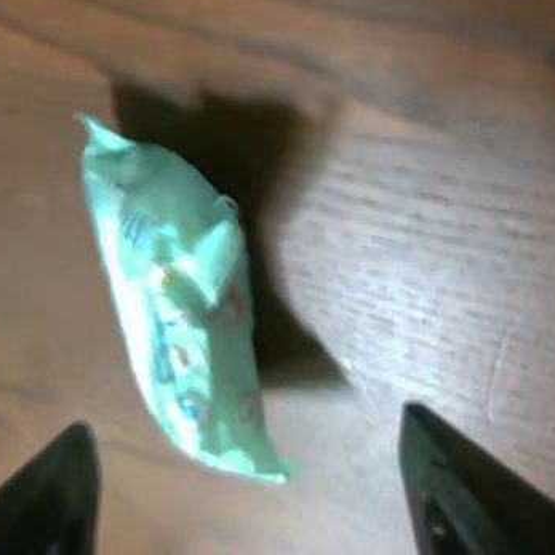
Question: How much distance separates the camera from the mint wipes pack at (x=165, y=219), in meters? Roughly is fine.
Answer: 0.13 m, roughly.

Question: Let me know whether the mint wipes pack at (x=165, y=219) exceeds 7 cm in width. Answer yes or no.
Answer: No

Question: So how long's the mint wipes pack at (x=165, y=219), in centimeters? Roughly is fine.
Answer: close to 10 cm

